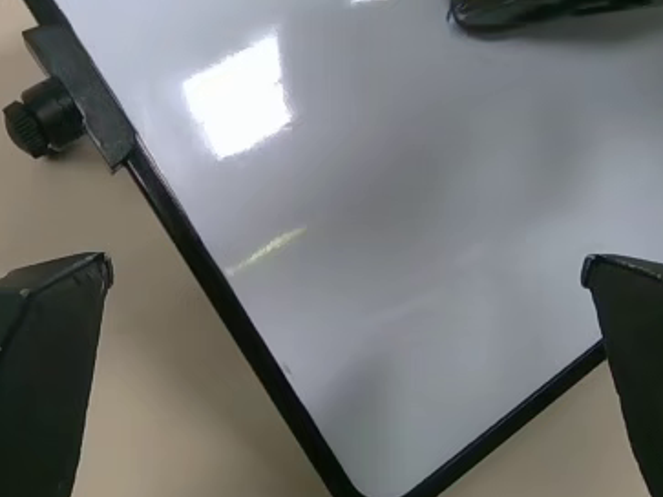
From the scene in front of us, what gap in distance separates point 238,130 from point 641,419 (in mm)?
93

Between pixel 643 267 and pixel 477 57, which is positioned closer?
pixel 643 267

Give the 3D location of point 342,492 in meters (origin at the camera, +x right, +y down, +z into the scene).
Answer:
(0.002, 0.049, 0.147)

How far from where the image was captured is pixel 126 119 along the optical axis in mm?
139

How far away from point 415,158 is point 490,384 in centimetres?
5.2

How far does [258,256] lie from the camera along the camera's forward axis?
0.478 feet

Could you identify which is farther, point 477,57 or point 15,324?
point 477,57

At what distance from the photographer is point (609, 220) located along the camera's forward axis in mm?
169

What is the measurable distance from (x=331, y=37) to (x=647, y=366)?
3.86 inches

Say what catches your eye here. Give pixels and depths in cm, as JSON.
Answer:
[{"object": "small black side knob", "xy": [37, 116], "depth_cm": 13.6}]

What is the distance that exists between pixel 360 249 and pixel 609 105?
72 mm

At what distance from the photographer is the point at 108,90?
0.138m

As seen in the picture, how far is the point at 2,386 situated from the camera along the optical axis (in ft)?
0.220

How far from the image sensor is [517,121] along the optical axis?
0.167 metres

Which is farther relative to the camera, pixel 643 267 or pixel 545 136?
pixel 545 136

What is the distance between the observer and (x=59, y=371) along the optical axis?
0.266 feet

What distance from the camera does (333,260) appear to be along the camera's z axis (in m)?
0.150

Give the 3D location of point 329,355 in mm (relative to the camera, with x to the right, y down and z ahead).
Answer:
(-1, 22, 148)
